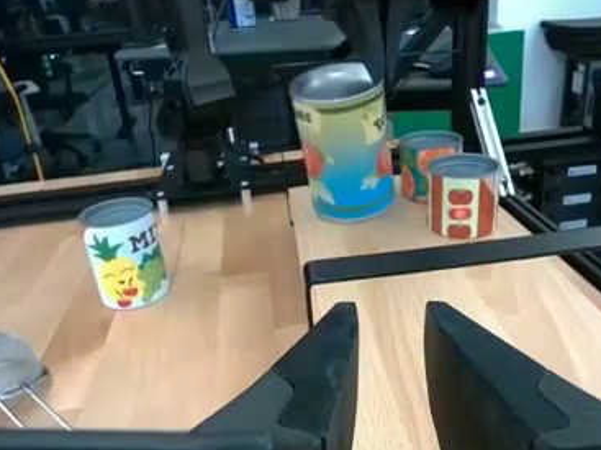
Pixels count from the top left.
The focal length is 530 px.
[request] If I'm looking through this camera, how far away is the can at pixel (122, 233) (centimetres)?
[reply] 45.2 cm
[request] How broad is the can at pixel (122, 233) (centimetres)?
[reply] 5.9 cm
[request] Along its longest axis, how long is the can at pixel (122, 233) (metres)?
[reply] 0.100 m
